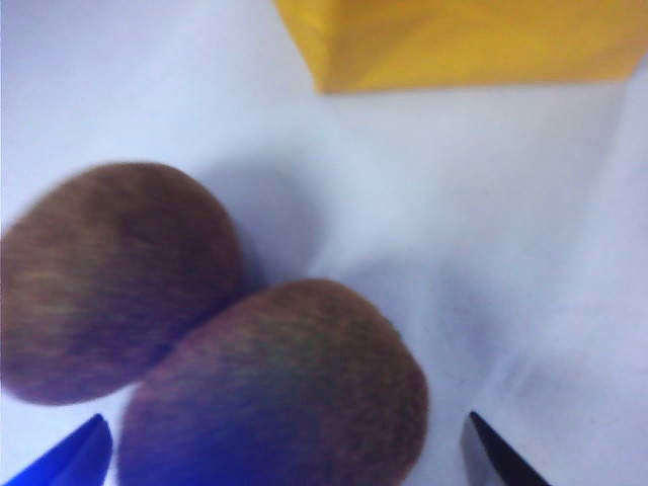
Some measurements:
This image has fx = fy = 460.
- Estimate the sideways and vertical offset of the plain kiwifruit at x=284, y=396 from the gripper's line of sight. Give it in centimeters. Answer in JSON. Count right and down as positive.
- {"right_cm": 0.0, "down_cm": -0.9}
